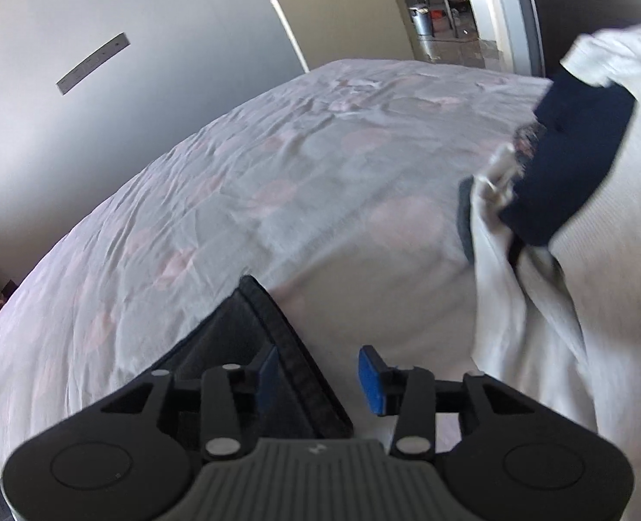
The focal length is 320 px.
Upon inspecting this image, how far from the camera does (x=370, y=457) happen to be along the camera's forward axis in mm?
52

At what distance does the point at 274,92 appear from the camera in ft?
2.81

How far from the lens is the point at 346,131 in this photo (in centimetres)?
45.5

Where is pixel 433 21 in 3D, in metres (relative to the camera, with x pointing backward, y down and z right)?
(-3.001, -2.946, 1.370)

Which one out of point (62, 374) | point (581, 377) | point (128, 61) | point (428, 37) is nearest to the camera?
point (581, 377)

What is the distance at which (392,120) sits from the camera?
436 millimetres

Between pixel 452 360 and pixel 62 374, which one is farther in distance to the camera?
pixel 62 374

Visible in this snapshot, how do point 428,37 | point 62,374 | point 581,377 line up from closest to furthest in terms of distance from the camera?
1. point 581,377
2. point 62,374
3. point 428,37

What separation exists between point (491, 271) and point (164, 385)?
0.630 ft

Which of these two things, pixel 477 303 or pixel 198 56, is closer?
pixel 477 303

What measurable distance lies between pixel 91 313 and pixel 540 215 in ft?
1.77

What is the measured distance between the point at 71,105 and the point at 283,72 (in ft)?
3.76

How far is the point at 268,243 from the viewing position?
330mm

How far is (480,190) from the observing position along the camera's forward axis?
210 mm

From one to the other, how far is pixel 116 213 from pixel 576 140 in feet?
2.79

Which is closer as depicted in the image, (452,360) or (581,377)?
(581,377)

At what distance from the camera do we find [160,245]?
432 mm

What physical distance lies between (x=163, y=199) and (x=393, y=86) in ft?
1.61

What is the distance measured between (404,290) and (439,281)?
28 millimetres

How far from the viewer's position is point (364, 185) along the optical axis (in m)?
0.34

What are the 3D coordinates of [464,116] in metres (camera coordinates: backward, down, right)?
(-0.383, -0.200, 0.196)

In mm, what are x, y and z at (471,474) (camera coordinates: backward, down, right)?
(-44, 38, 27)

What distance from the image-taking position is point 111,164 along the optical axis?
4.583 ft
